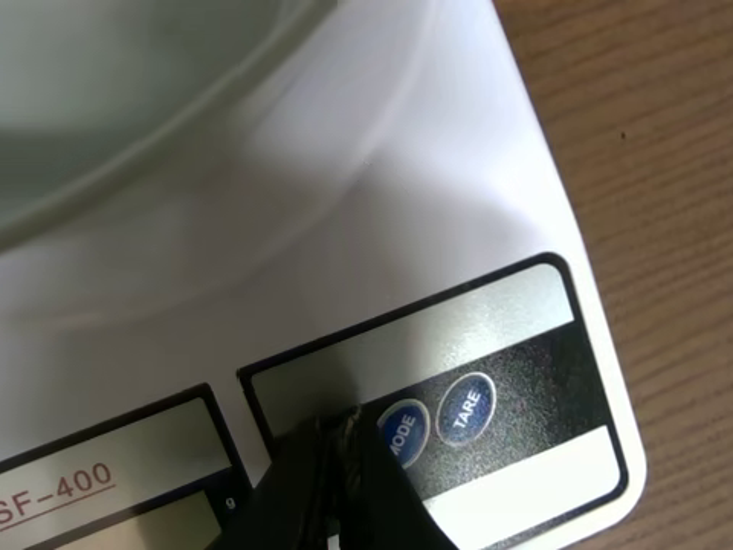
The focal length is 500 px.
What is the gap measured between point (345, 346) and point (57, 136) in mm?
69

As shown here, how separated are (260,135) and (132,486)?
2.77 inches

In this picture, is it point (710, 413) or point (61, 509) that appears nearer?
point (61, 509)

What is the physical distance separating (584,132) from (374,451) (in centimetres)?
9.4

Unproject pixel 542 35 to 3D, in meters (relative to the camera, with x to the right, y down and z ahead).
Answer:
(0.043, -0.059, 0.124)

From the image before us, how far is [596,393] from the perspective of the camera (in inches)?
4.12

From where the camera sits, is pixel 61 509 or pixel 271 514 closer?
pixel 271 514

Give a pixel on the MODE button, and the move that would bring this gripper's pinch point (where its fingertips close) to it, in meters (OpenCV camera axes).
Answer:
[402,430], offset (0.013, -0.003, 0.003)

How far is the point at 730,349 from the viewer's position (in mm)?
128

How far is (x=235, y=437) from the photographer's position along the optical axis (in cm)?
9.3

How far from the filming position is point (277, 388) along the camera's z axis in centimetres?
9.4

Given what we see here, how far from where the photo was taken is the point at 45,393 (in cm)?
8.7

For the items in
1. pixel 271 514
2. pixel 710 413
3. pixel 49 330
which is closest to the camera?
pixel 271 514

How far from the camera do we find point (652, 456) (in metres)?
0.12

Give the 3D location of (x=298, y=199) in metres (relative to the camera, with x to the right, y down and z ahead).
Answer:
(-0.013, -0.014, 0.094)

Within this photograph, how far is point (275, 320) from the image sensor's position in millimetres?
93

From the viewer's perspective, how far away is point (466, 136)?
0.10m

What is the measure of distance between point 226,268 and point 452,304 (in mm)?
44

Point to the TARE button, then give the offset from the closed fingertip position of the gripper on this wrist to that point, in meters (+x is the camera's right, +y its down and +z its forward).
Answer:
(466, 407), offset (0.026, -0.007, 0.005)

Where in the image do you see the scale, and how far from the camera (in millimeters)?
(458,213), 97 millimeters
